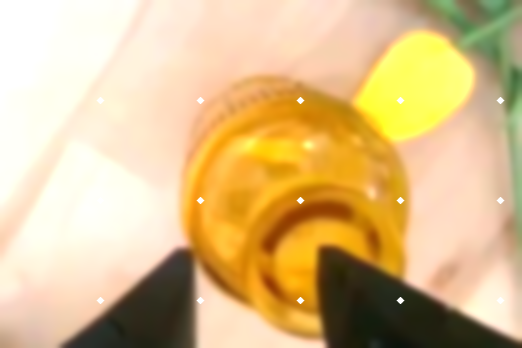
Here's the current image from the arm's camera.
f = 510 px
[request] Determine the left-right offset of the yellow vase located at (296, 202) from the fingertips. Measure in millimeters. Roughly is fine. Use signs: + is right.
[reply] +9
